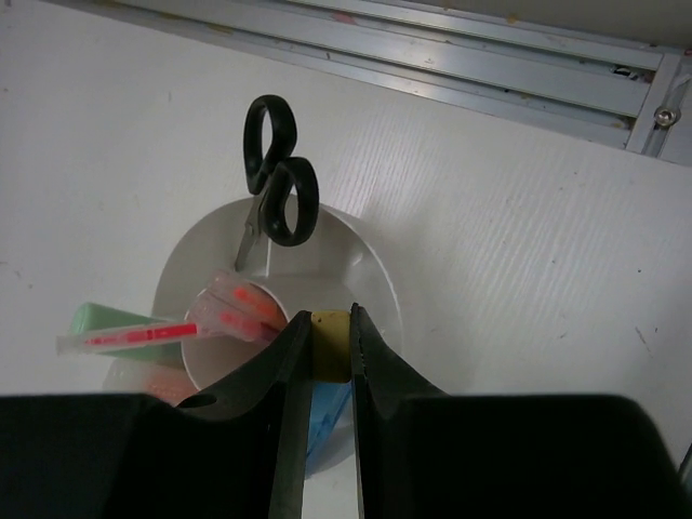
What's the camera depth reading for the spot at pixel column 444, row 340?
0.282 meters
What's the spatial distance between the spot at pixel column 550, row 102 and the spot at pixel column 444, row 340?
0.172 meters
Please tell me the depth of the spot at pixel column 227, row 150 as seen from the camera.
0.340 meters
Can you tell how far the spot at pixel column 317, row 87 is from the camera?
0.314 meters
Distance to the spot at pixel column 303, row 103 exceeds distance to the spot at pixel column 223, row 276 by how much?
0.132 meters
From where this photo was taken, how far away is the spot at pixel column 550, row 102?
0.280 meters
